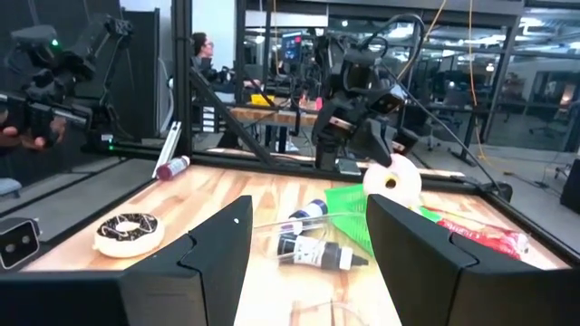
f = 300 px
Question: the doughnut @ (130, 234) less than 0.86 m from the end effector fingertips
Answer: Yes

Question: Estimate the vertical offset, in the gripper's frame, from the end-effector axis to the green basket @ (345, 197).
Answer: Down 174 mm

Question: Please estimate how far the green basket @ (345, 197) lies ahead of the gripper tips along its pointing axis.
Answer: Approximately 340 mm

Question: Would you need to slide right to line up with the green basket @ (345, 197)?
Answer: Yes

